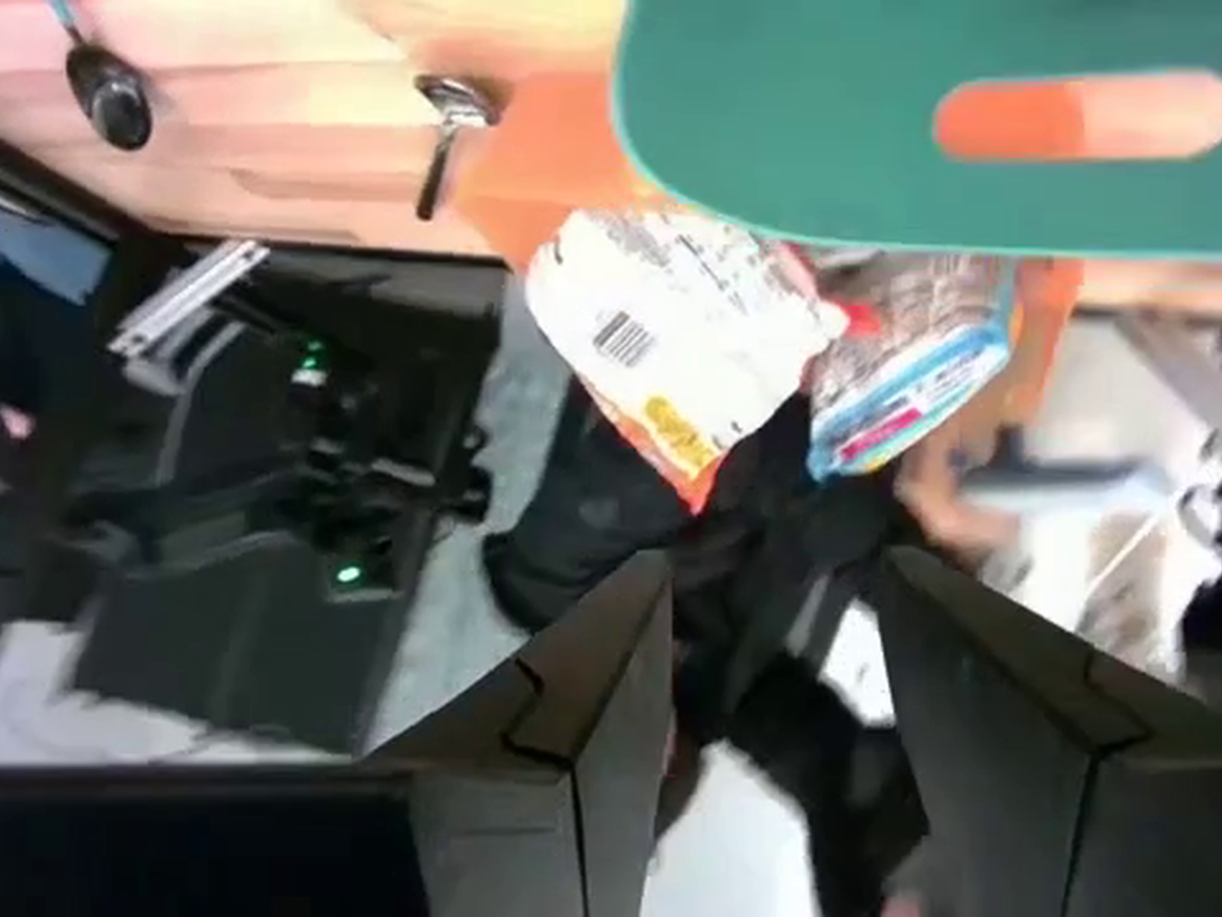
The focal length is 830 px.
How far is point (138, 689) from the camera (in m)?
2.999
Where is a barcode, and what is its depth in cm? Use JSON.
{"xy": [625, 342], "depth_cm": 32.9}
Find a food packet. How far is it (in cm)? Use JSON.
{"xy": [686, 327], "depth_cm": 32.0}
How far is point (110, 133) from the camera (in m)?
0.459
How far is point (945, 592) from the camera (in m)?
0.093
